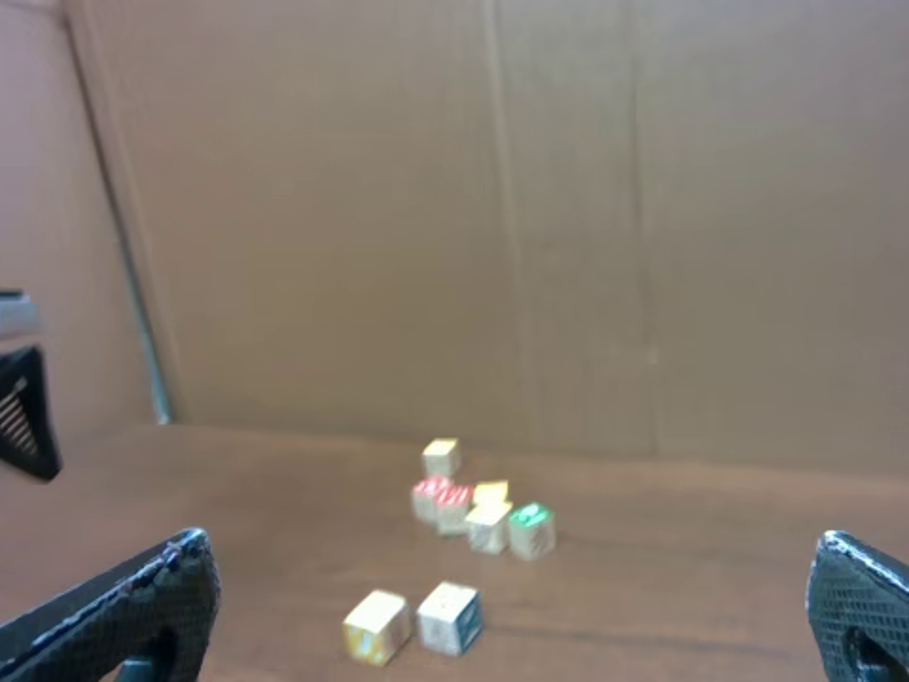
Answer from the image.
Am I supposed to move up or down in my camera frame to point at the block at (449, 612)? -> Down.
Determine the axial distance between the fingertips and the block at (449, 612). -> About 22.3 cm.
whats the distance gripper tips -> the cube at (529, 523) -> About 42.6 cm.
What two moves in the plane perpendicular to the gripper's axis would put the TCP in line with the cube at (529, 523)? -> Right 1.4 cm, then down 27.6 cm.
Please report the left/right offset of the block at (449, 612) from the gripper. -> Left 4.1 cm.
